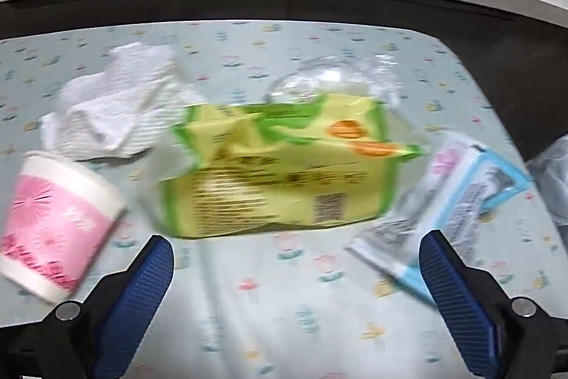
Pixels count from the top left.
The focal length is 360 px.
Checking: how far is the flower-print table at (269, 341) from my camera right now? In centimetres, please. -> 19 centimetres
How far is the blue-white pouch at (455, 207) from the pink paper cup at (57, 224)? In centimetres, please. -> 24 centimetres
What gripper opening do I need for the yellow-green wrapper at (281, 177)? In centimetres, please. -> 9 centimetres
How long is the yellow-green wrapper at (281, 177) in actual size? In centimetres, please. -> 13 centimetres
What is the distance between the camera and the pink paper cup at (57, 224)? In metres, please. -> 0.17 metres
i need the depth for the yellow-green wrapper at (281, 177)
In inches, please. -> 9 inches
